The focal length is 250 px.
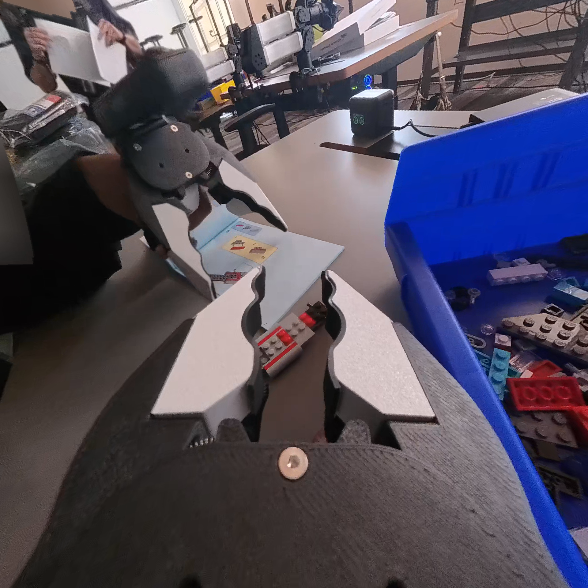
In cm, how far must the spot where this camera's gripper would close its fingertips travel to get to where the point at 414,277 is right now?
7.7

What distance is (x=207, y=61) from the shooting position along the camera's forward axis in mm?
1369

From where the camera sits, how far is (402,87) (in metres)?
3.63

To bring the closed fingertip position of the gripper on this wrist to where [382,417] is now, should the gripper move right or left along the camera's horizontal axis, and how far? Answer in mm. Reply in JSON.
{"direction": "right", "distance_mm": 24}

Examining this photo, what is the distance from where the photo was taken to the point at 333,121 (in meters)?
0.59

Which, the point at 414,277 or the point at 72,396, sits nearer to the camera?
the point at 414,277

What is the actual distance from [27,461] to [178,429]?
267 mm

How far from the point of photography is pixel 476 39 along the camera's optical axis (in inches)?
101.54

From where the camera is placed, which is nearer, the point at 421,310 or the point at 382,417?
the point at 382,417

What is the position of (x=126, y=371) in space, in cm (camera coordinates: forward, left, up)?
(24.2, 16.4, -7.6)

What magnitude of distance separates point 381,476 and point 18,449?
324mm

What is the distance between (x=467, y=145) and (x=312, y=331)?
16.5 centimetres

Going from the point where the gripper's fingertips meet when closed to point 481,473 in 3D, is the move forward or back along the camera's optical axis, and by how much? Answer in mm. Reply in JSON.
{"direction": "back", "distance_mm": 99}

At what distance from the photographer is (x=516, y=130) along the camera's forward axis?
0.502ft

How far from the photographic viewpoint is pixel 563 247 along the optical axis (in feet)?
0.63

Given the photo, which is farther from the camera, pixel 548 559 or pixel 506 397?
pixel 506 397

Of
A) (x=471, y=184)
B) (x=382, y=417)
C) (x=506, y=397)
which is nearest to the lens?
(x=382, y=417)

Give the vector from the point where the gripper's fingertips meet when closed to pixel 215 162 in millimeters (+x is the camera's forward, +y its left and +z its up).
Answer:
(100, 79, 120)

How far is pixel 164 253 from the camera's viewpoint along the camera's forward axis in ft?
0.81

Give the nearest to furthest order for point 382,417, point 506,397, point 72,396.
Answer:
point 382,417, point 506,397, point 72,396

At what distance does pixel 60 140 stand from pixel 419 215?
1.78m

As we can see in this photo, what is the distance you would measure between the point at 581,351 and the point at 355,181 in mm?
308

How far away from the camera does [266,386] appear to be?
190mm

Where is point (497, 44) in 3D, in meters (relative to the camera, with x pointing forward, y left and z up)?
(2.210, -1.820, 2.234)

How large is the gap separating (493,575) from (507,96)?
355.7 cm

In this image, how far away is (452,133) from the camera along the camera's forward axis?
6.22 inches

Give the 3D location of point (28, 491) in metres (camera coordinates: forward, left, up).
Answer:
(0.189, 0.203, -0.151)
